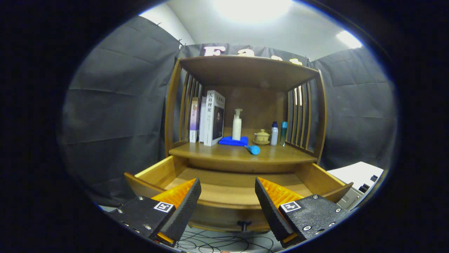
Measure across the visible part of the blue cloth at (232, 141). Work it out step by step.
Actual size ≈ 13.9 cm
Edges: (219, 141), (248, 141)
Size in the image = 248 - 219 = 29 px
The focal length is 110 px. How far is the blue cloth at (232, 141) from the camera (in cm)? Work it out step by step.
Distance = focal length · actual size / size in the image = 110 · 13.9 / 29 = 52.7 cm
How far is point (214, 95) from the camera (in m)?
0.47
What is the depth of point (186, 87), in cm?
42.8
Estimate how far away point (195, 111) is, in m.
0.50
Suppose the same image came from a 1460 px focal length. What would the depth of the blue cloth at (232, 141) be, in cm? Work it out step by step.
Distance = focal length · actual size / size in the image = 1460 · 13.9 / 29 = 699.8 cm
